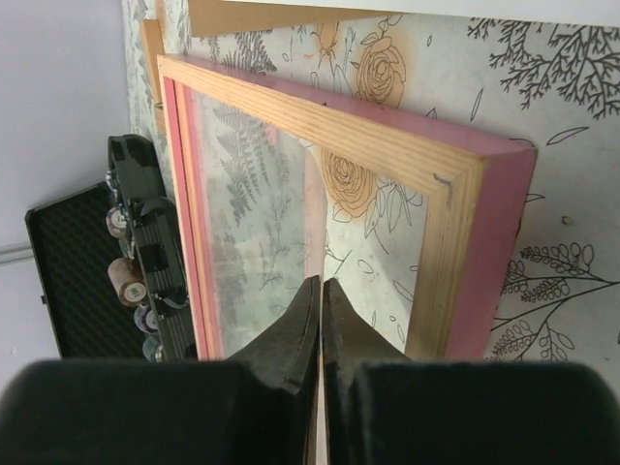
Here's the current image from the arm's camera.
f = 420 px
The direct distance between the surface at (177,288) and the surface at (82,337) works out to 37.5 centimeters.
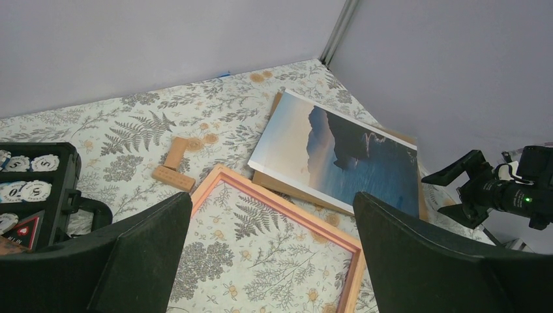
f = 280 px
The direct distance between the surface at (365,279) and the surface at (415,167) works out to 34.7 centimeters.
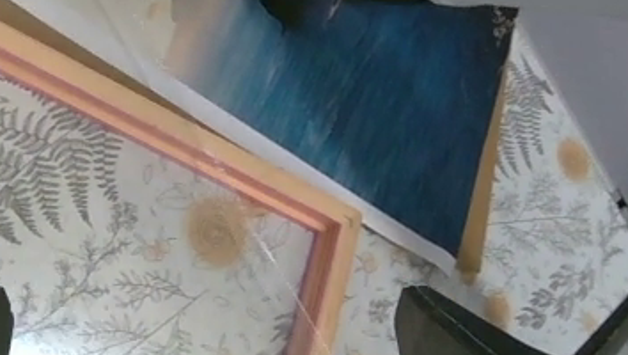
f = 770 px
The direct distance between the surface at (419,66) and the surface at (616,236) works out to 24.6 centimeters.
